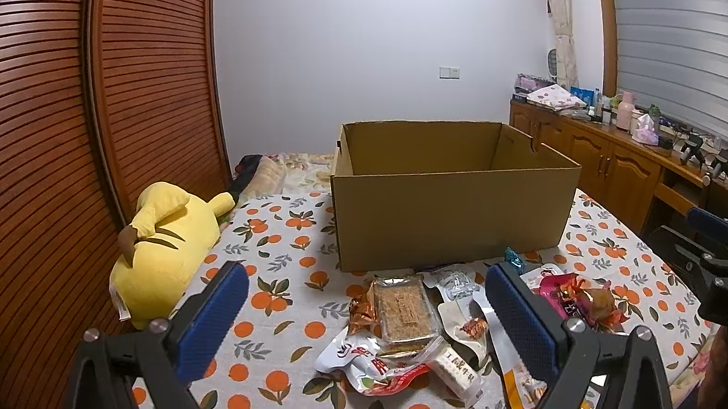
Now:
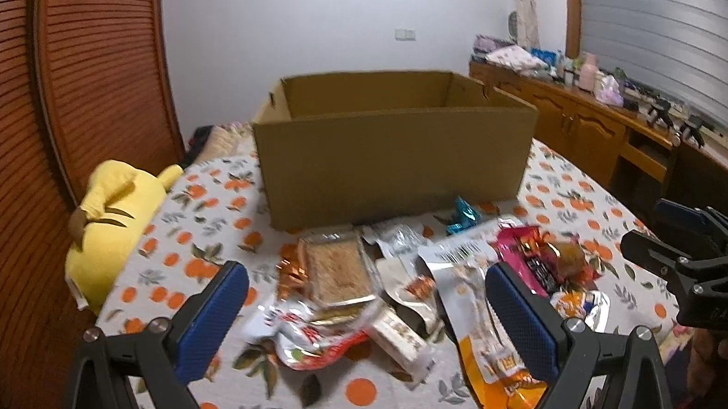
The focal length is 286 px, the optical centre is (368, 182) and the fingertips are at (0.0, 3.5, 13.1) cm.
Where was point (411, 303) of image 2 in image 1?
[466, 341]
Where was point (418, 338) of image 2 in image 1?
[471, 371]
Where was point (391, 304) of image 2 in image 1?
[449, 341]
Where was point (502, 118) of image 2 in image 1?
[550, 176]
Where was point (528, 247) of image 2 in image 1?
[566, 294]
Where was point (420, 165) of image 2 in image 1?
[478, 219]
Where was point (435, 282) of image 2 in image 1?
[487, 323]
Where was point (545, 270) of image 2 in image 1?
[579, 314]
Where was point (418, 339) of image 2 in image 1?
[472, 371]
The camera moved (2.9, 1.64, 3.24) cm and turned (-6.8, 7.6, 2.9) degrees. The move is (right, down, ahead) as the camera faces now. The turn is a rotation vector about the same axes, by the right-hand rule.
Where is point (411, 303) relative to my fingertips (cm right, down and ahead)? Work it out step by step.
Match in image 1: (466, 341)
Lens distortion: too large to triangulate
Estimated depth ≈ 19.7 cm
Right of the camera ≈ 3.2 cm
Down from the camera ≈ 9.0 cm
From the fingertips = (right, down, depth) − fingertips = (3.2, 9.0, 19.7) − (0.0, 3.5, 13.1) = (3.2, 5.5, 6.6) cm
Between the fingers? no
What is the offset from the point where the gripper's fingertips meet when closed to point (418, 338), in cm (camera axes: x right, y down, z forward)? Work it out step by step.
Match in image 1: (471, 371)
Lens distortion: too large to triangulate
Estimated depth ≈ 17.0 cm
Right of the camera ≈ 3.4 cm
Down from the camera ≈ 10.6 cm
From the fingertips = (right, down, depth) − fingertips = (3.4, 10.6, 17.0) − (0.0, 3.5, 13.1) = (3.4, 7.1, 3.9) cm
Between the fingers? no
